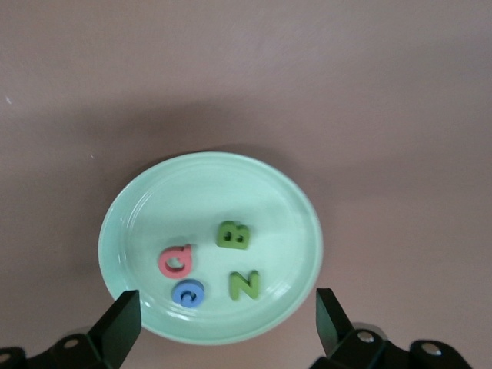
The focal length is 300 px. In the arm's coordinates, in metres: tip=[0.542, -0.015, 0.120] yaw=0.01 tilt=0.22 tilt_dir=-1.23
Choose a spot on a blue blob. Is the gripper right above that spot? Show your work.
Blue blob: at (188, 291)
Going straight down, the gripper lands at: (225, 209)
Offset right in the picture ≈ -0.040 m
Offset up in the picture ≈ -0.088 m
Picture right, in the arm's axes = (cos(yaw), sin(yaw)) = (cos(0.01), sin(0.01)) = (1.000, 0.010)
Picture up, in the arm's axes = (-sin(yaw), cos(yaw)) = (-0.010, 1.000)
Move = offset right · picture right + offset up · picture up = -0.040 · (1.000, 0.010) + (-0.088) · (-0.010, 1.000) = (-0.039, -0.088) m
Goal = tip + move = (0.542, -0.015) + (-0.039, -0.088) = (0.503, -0.103) m
Distance to move = √((-0.039)² + (-0.088)²) = 0.096 m
Lined up (within 0.02 m)? 0.096 ≥ 0.02, so no
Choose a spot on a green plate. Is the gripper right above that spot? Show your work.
Green plate: at (177, 204)
Going straight down, the gripper lands at: (225, 209)
Offset right in the picture ≈ -0.043 m
Offset up in the picture ≈ 0.007 m
Picture right, in the arm's axes = (cos(yaw), sin(yaw)) = (cos(0.01), sin(0.01)) = (1.000, 0.010)
Picture up, in the arm's axes = (-sin(yaw), cos(yaw)) = (-0.010, 1.000)
Move = offset right · picture right + offset up · picture up = -0.043 · (1.000, 0.010) + 0.007 · (-0.010, 1.000) = (-0.043, 0.007) m
Goal = tip + move = (0.542, -0.015) + (-0.043, 0.007) = (0.499, -0.008) m
Distance to move = √((-0.043)² + 0.007²) = 0.044 m
Lined up (within 0.02 m)? 0.044 ≥ 0.02, so no
